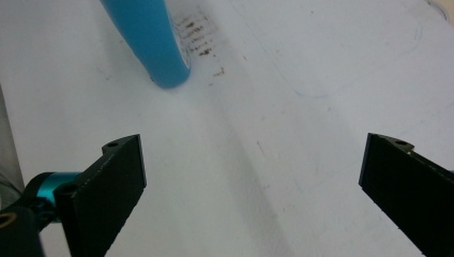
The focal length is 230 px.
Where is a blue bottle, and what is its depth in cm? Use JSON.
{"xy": [140, 18], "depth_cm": 16.9}
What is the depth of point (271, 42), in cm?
27.6
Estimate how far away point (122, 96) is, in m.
0.267
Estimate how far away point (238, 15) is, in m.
0.290
